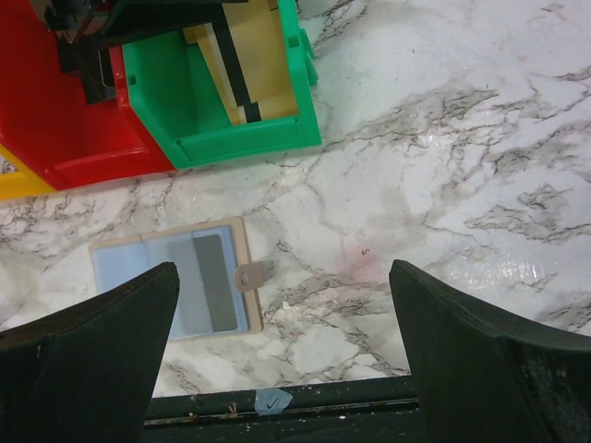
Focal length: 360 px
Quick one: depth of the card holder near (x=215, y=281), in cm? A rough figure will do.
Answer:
32 centimeters
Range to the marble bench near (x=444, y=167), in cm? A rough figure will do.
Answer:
28 centimeters
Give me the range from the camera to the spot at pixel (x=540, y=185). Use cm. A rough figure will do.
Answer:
27 centimeters
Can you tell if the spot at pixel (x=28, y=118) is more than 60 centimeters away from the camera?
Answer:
nope
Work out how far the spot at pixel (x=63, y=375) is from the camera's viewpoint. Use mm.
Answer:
75 millimeters
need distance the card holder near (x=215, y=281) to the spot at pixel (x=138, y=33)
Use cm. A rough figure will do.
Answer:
20 centimeters
